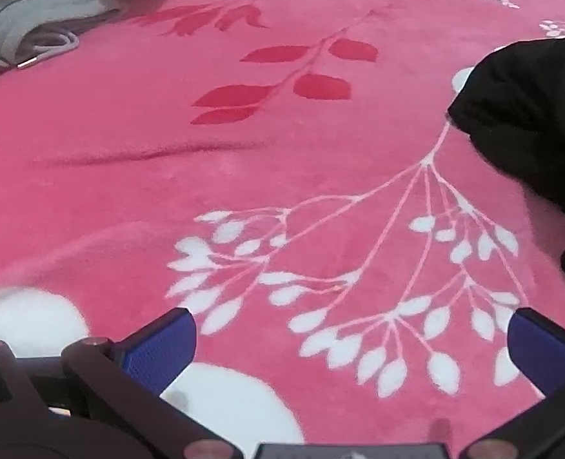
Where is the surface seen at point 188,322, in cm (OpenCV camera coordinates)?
(-2.9, 2.8, 14.1)

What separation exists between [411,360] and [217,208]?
0.424ft

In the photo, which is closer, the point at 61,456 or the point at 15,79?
the point at 61,456

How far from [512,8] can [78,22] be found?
0.57 m

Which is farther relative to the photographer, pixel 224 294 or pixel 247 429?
pixel 224 294

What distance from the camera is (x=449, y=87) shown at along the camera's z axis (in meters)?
0.40

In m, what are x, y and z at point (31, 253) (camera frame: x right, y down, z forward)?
(-0.133, 0.014, 0.229)

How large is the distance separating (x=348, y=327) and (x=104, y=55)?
0.34 m

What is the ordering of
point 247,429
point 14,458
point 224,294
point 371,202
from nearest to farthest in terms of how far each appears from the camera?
point 14,458, point 247,429, point 224,294, point 371,202

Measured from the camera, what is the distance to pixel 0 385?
0.09 m

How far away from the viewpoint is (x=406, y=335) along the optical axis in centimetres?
21.3

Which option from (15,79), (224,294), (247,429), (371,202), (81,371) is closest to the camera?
(81,371)

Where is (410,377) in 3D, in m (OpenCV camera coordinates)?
(0.054, 0.065, 0.197)

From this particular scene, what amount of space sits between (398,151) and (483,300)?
130 millimetres

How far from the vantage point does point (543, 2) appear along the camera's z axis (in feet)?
2.06

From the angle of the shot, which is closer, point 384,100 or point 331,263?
point 331,263

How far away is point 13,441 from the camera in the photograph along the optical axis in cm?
6.1

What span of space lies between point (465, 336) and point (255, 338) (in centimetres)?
9.7

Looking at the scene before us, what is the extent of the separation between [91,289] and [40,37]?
1.007ft

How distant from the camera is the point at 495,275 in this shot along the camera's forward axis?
24.1 cm

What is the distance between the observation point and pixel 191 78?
37.3 cm

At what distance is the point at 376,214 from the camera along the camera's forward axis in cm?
27.1

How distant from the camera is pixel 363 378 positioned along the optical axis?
0.20 metres
